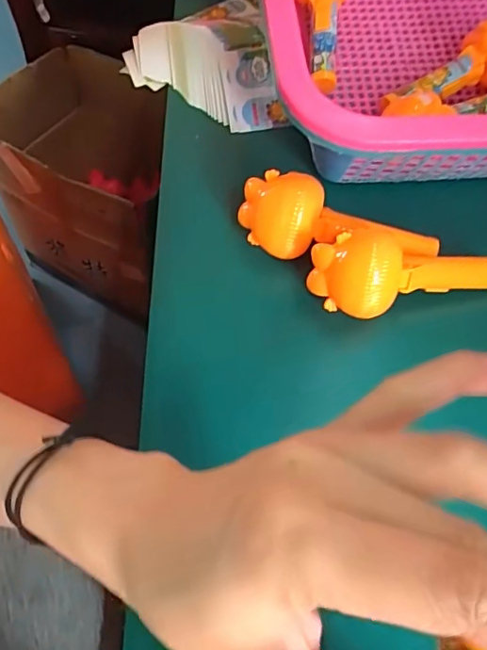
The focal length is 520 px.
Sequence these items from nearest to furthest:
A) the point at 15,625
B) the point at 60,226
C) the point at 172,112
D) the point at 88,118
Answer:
the point at 15,625 < the point at 172,112 < the point at 60,226 < the point at 88,118

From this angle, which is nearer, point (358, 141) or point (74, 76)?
point (358, 141)

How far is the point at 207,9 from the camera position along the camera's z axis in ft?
1.561

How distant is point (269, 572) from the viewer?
0.418 ft

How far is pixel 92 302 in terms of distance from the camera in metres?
1.198

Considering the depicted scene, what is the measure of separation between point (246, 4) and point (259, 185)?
25.6cm

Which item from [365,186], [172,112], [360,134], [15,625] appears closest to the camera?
[360,134]

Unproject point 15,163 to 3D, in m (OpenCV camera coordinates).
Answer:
(-0.397, -0.281, 0.909)

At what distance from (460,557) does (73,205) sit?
0.892m

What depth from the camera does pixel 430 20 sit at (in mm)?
440

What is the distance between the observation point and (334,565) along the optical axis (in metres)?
0.121

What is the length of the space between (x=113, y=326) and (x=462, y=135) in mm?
1028

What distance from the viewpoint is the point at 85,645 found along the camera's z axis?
306mm

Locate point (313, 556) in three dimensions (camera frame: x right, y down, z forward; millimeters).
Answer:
(16, 54, 123)

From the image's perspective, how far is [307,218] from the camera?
30.3 centimetres

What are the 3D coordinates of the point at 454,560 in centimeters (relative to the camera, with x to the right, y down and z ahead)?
(4.6, 5.2, 11.5)

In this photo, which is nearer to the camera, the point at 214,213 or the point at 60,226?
the point at 214,213

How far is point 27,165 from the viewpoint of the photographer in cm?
88.8

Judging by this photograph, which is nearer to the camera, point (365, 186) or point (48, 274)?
point (365, 186)

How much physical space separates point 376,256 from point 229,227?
104 millimetres

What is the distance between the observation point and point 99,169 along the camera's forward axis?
3.959ft

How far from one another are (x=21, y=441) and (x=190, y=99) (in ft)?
0.944

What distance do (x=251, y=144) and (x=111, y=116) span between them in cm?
83.6
